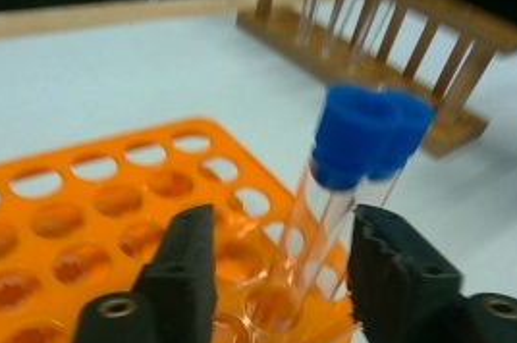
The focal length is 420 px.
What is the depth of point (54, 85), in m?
0.29
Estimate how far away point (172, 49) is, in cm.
35.8
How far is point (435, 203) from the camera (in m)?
0.27
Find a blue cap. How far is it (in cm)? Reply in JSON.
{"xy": [359, 122], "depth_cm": 8.2}
